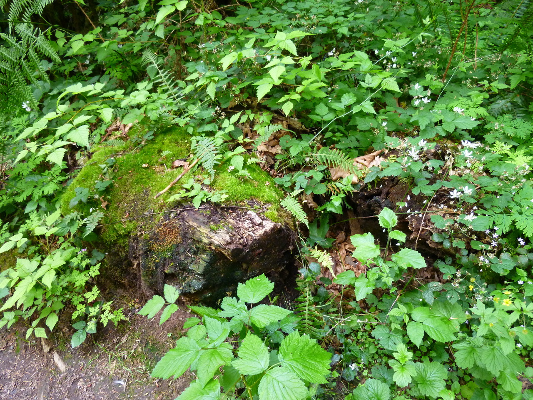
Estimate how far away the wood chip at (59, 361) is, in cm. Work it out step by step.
Opposite edges: (53, 353), (65, 371)
True size ≈ 8.4 cm
Size in the image = √((65 - 53)² + (371 - 353)²) = 22 px
Focal length ≈ 380 px
Distance = focal length · true size / size in the image = 380 · 8.4 / 22 = 145.1 cm
